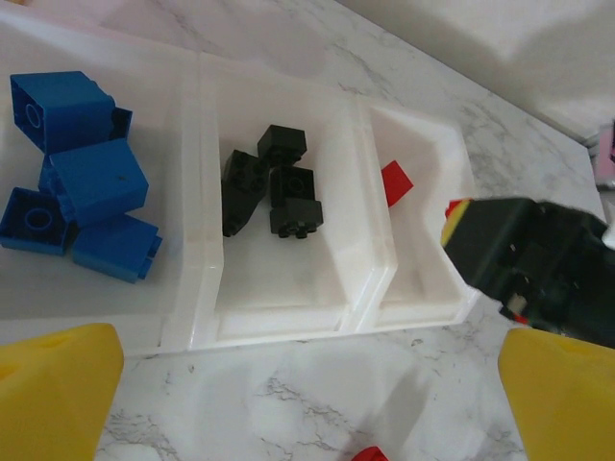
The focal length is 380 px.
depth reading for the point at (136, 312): 243 mm
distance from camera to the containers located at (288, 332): 253 mm
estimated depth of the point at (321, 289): 306 mm
